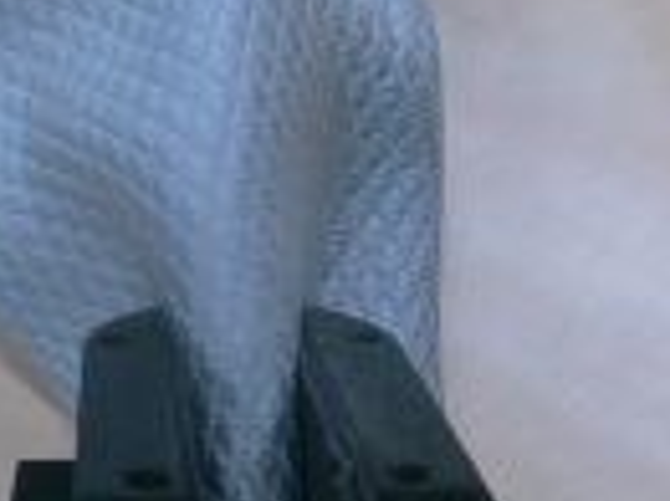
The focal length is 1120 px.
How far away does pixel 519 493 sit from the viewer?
12.8 centimetres

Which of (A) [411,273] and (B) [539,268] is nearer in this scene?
(A) [411,273]

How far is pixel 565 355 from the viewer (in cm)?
13.0

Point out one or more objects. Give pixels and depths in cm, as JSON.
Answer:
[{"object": "cloth", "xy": [125, 7], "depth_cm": 9.4}]

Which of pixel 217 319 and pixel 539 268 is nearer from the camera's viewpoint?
pixel 217 319

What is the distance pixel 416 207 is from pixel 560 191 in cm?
3.5

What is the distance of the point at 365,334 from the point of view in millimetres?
88

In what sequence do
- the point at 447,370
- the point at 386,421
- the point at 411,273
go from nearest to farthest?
the point at 386,421
the point at 411,273
the point at 447,370

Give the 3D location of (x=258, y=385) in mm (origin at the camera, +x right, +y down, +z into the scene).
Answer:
(-6, 10, 84)

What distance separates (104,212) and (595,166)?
0.063 meters

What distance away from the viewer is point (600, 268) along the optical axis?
0.132 m

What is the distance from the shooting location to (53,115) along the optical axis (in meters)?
0.097

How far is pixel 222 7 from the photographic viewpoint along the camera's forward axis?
9.0 centimetres

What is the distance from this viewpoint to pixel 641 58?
0.450 feet

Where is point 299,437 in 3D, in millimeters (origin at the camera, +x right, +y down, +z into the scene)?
(-3, 14, 85)

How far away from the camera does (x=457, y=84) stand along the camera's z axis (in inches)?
5.42

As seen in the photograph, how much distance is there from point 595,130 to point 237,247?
0.063 metres
